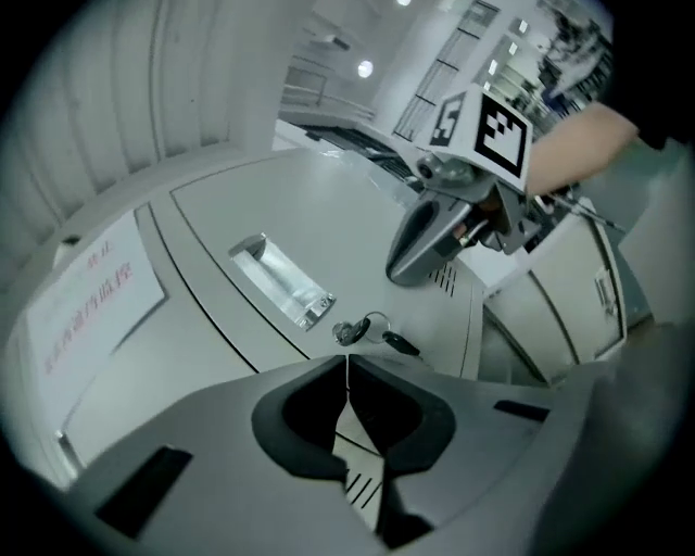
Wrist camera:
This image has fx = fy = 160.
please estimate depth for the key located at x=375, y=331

5.8 inches from the camera.

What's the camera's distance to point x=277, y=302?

Roughly 5.1 inches.

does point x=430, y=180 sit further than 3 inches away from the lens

yes

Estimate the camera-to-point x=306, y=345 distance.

Approximately 4.7 inches.

